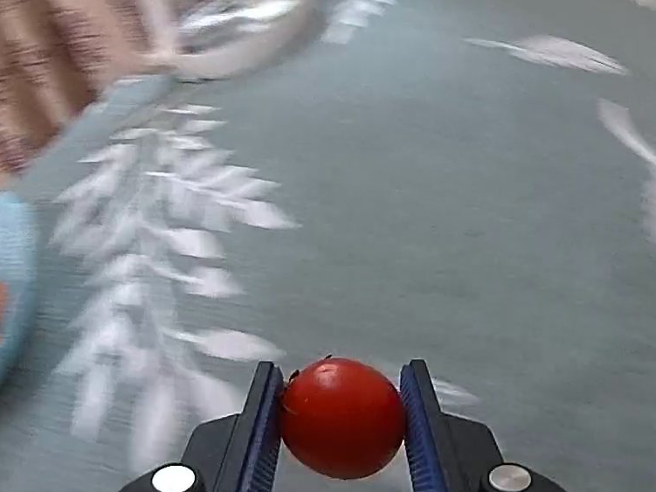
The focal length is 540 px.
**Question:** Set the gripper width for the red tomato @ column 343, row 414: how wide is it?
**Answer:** 28 mm

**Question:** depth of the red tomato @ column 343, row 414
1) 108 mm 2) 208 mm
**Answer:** 1)

